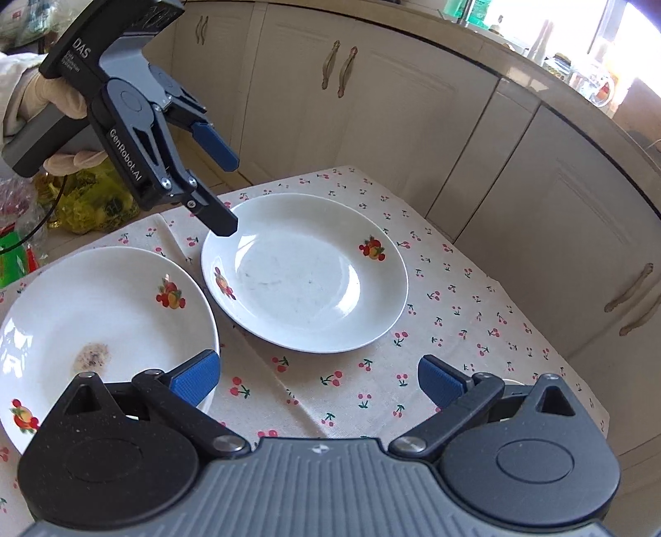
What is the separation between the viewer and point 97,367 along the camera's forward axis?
0.174 metres

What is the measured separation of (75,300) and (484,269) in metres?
0.684

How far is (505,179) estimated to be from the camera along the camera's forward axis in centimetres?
48.2

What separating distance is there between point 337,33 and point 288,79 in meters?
0.226

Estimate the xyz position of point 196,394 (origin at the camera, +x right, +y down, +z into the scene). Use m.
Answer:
(-0.046, 0.042, 0.104)

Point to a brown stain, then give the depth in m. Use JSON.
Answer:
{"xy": [93, 358], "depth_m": 0.176}

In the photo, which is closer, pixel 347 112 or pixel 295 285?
pixel 295 285

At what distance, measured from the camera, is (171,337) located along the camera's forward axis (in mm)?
212

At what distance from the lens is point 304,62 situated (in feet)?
2.234

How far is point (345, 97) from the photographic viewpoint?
658 mm

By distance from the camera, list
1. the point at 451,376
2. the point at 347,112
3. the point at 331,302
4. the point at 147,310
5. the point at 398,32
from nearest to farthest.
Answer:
the point at 451,376, the point at 147,310, the point at 331,302, the point at 398,32, the point at 347,112

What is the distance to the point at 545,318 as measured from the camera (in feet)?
1.698

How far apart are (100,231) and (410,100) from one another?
107.5 centimetres

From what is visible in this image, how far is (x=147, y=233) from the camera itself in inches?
10.84

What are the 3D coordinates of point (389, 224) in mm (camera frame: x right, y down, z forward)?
(86, -74, 373)

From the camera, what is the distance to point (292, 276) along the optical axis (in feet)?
0.929

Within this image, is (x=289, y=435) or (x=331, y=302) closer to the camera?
(x=289, y=435)

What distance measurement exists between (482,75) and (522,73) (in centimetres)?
9.8
